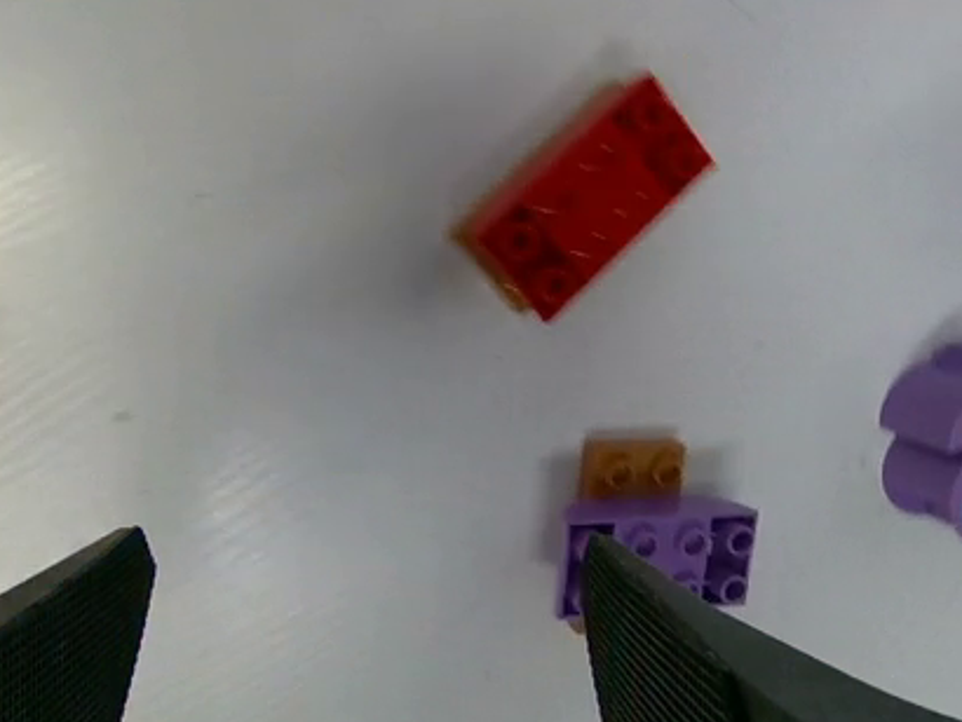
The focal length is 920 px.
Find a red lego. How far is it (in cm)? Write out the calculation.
Position in the image: (576, 205)
Edges: (496, 280), (674, 110)
Span in pixels = √((674 - 496)² + (280 - 110)²) = 246 px
Actual span ≈ 6.5 cm
Depth = focal length · actual span / span in pixels = 920 · 6.5 / 246 = 24.3 cm
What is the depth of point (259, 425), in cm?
26.7
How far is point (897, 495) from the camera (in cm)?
31.7
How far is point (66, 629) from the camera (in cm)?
11.5
